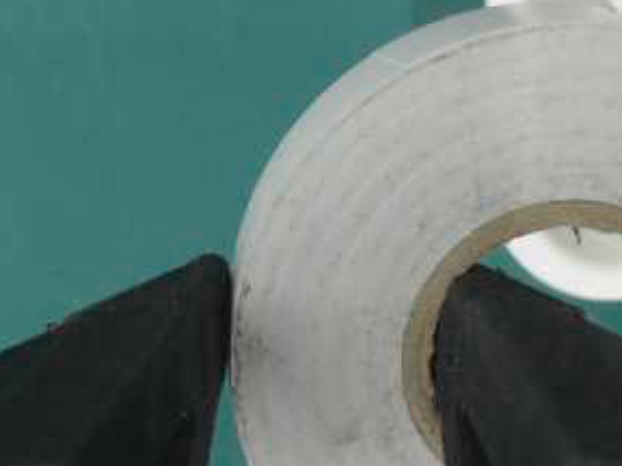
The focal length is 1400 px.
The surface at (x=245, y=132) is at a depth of 37 cm.
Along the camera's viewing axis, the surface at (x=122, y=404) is 11 cm out.
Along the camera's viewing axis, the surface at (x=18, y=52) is 36 cm out.
